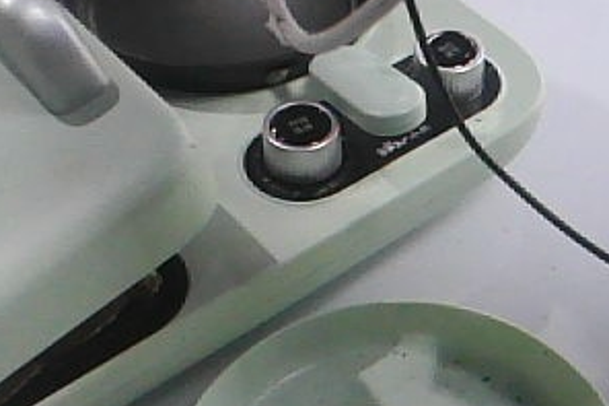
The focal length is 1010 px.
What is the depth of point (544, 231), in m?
0.503
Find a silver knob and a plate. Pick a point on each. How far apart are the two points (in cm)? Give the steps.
Silver knob: at (299, 132), depth ≈ 42.7 cm
Plate: at (437, 376), depth ≈ 43.9 cm
Difference in the image plane ≈ 11.9 cm
Depth difference = 43.9 - 42.7 = 1.2 cm
Distance = sqrt(difference in the image plane^2 + depth difference^2) = sqrt(11.9^2 + 1.2^2) = 12.0 cm
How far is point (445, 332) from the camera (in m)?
0.446
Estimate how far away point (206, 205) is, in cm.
36.4
